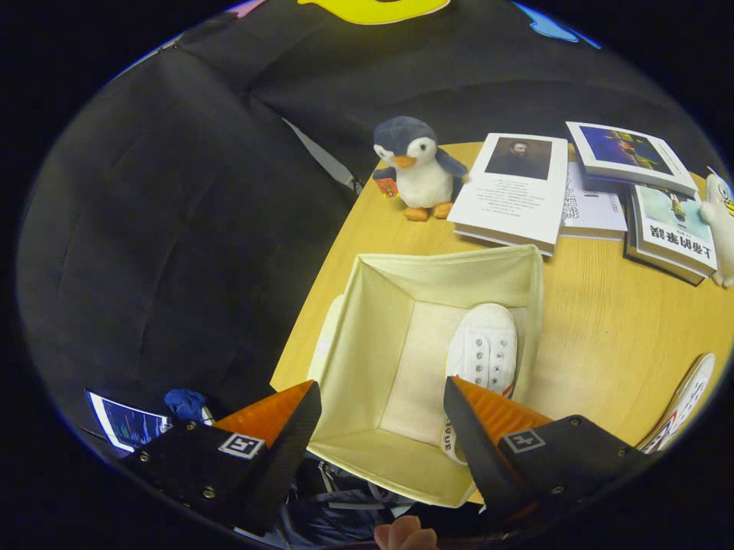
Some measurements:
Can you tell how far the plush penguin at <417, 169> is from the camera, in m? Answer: Around 0.385 m
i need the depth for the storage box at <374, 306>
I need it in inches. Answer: Around 12.0 in
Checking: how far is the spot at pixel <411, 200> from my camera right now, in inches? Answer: Around 18.0 in
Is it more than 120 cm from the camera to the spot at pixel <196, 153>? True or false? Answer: False
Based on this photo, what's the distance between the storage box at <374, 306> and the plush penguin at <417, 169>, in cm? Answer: Around 27.4 cm
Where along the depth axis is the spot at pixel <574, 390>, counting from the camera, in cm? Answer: Around 20.9 cm
